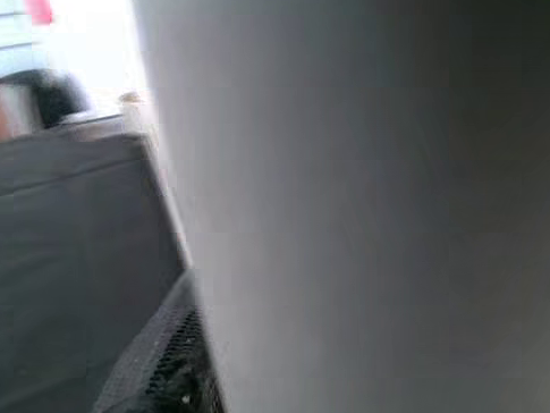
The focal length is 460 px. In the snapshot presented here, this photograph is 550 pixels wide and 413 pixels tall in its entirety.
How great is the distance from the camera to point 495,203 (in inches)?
1.65

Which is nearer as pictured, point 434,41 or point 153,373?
point 434,41

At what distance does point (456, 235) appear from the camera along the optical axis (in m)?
0.043

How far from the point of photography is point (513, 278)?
0.147ft

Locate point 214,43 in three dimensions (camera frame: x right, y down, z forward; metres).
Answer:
(-0.005, -0.015, 0.043)

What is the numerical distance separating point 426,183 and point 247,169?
0.69 inches

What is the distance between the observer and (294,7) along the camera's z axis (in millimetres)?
39

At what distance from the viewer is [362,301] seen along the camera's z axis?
0.156 ft

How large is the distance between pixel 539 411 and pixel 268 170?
0.044 m

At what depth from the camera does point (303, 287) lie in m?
0.049

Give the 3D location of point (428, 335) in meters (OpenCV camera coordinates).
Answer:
(0.016, 0.014, 0.048)

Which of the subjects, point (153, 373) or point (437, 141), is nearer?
point (437, 141)

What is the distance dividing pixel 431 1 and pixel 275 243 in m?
0.027

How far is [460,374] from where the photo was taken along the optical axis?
0.050m

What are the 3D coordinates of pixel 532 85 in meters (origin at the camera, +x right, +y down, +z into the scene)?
(0.022, -0.010, 0.039)

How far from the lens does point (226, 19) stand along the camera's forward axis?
42 mm

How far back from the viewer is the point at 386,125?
0.040 m

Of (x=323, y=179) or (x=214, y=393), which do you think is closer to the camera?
(x=323, y=179)

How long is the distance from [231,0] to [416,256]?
2.9 cm
